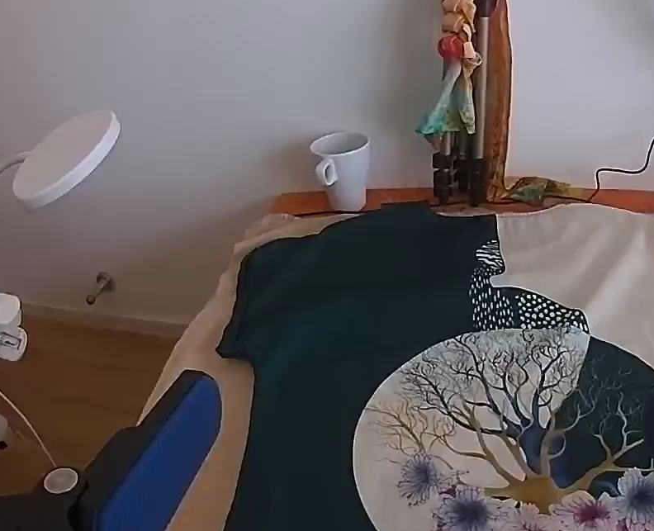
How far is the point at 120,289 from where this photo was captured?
109.5 centimetres

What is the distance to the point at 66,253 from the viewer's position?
1.08 meters

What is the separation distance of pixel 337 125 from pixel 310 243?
21.2 cm

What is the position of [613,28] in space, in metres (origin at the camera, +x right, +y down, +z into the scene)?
(0.381, -0.323, 0.554)

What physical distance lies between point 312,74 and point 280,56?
0.06 m

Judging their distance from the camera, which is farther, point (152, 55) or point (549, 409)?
point (152, 55)

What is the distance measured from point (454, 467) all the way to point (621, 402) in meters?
0.16

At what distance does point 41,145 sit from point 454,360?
0.41m

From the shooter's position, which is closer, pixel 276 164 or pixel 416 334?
pixel 416 334

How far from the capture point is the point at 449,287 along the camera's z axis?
0.54 m

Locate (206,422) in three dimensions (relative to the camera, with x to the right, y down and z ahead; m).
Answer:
(-0.029, 0.036, 0.111)

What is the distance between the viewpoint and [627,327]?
447 millimetres

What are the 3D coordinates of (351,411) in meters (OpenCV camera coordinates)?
(0.018, 0.128, 0.434)

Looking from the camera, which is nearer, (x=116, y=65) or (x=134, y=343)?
(x=116, y=65)

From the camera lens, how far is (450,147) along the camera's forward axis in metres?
0.67

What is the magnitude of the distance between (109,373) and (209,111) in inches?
24.68

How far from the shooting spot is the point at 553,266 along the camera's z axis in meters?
0.55

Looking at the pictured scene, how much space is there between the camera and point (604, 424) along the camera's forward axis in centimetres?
36.6

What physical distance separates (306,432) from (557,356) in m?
0.24

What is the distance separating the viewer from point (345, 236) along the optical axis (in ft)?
2.12

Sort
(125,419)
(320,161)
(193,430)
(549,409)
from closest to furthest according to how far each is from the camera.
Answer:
(193,430), (549,409), (320,161), (125,419)

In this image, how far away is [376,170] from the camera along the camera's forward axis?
778 mm

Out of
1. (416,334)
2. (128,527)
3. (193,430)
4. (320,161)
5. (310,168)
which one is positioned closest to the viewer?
(128,527)
